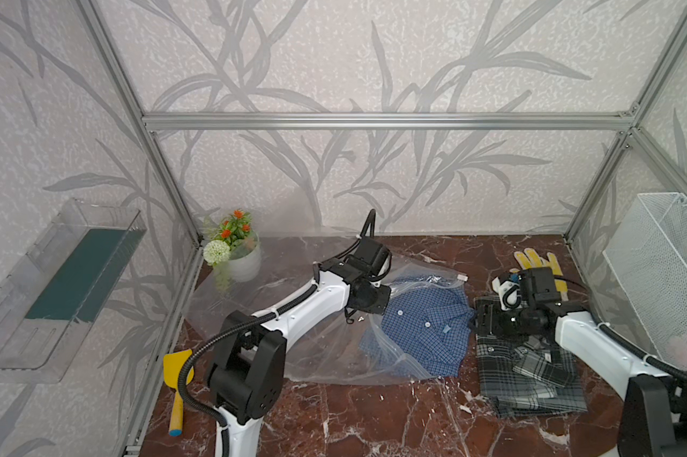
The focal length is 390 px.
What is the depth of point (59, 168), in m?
0.733
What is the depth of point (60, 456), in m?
0.735
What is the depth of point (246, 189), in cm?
113.4
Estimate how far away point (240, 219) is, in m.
1.019
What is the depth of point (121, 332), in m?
0.914
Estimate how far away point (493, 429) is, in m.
0.861
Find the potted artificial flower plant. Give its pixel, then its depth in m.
(235, 254), 1.007 m
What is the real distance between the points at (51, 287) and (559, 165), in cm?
119.6
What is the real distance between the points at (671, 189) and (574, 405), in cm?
51.1
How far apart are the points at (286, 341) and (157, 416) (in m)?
0.558
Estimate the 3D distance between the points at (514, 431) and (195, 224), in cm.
102.8
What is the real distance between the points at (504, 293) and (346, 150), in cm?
54.5
